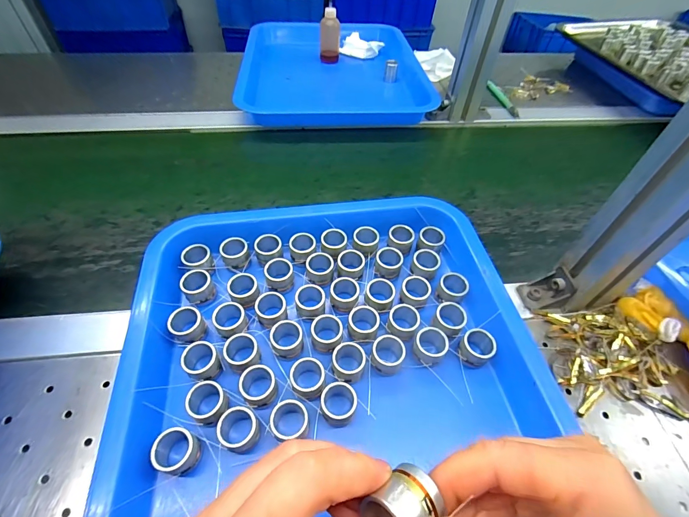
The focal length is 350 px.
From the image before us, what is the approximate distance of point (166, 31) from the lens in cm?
141.0

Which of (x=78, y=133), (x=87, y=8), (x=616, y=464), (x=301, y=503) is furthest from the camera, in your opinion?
(x=87, y=8)

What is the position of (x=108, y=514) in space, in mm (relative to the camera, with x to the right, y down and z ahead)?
(-129, 140, 189)

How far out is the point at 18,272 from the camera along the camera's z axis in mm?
327

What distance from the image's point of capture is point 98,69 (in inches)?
61.74

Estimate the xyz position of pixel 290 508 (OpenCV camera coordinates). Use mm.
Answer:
(-16, 76, 106)

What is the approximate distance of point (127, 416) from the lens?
21.9 cm

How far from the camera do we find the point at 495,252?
37.3 centimetres

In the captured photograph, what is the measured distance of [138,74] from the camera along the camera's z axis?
165.8 cm

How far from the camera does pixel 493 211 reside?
0.413 metres

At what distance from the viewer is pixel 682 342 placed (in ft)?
0.986

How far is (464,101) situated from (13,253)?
0.578m

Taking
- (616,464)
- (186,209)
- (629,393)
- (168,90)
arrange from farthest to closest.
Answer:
1. (168,90)
2. (186,209)
3. (629,393)
4. (616,464)

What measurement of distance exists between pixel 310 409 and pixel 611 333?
0.861 feet

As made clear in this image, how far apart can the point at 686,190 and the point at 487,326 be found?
15.3cm

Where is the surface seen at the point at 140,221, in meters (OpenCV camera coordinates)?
(-0.223, -0.041, 0.379)

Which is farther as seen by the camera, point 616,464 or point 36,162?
point 36,162

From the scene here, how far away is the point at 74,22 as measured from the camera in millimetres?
1386

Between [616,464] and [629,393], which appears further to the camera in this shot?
[629,393]

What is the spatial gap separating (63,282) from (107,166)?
16.9 cm

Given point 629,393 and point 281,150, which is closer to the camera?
point 629,393

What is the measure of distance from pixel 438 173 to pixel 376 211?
0.159 meters

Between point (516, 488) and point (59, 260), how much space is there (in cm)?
41.2
